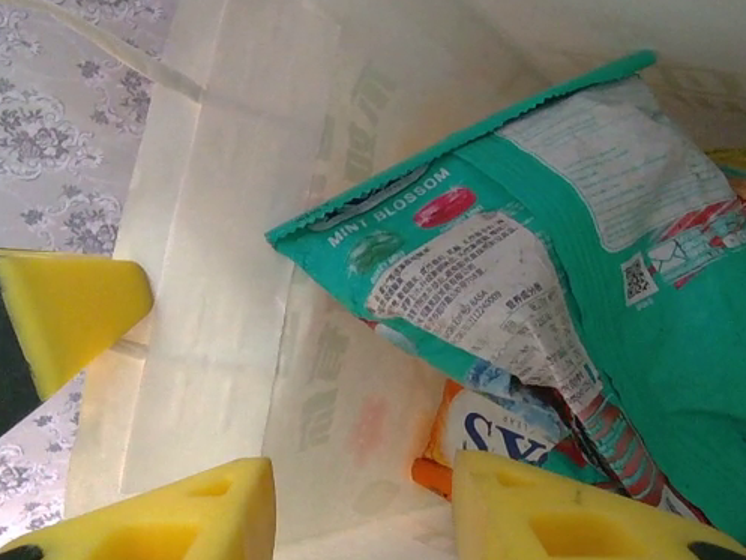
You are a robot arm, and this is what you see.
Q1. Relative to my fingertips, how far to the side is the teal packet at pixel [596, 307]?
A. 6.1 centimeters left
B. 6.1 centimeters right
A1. B.

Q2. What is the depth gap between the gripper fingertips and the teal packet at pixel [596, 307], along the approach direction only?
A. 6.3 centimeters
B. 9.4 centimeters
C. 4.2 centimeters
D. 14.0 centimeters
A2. A.

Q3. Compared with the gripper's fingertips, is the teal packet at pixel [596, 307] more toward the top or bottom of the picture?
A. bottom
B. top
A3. B.

